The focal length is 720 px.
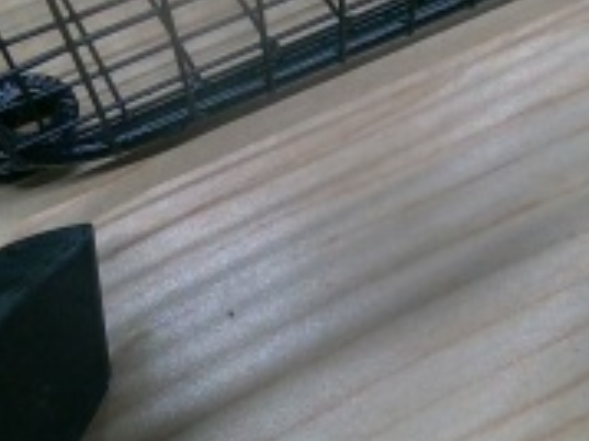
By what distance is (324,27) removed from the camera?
12.7 cm

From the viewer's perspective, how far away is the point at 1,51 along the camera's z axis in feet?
0.421

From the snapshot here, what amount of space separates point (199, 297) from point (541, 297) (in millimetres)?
51

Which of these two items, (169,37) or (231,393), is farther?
(169,37)

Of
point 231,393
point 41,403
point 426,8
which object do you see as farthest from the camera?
point 426,8

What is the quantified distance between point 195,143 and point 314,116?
20mm

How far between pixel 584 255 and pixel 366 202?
0.034 m

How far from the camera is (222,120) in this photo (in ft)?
0.398

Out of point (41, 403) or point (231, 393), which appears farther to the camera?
point (231, 393)

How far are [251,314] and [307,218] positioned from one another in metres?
0.018

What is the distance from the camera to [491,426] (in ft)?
0.316

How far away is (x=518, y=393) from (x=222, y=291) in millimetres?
45

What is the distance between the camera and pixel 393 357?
10.1cm

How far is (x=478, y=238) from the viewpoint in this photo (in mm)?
109

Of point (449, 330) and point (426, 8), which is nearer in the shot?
point (449, 330)

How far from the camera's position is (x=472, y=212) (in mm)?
112

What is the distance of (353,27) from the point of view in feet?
0.397

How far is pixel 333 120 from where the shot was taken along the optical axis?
0.121m

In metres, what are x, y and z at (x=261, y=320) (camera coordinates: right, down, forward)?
(-0.005, 0.015, 0.105)

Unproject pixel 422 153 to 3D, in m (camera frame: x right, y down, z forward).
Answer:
(0.021, -0.011, 0.117)

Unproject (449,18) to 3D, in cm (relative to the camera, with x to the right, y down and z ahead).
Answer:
(2.8, -3.7, 12.9)

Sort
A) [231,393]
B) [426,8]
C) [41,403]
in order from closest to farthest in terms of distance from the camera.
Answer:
[41,403], [231,393], [426,8]
